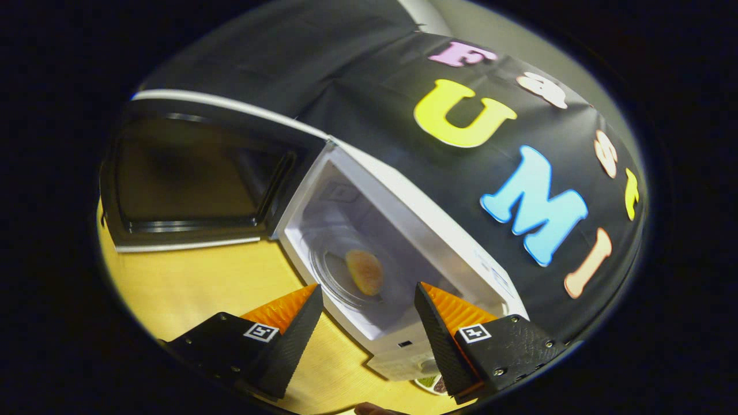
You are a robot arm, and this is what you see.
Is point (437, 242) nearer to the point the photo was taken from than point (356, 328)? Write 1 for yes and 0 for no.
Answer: 1
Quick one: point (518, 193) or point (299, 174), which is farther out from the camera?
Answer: Point (518, 193).
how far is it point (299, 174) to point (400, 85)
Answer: Just about 0.639 m.
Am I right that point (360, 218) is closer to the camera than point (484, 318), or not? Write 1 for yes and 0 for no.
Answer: 0
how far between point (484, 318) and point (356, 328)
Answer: ~0.227 m
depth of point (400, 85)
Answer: Somewhere near 0.568 m.
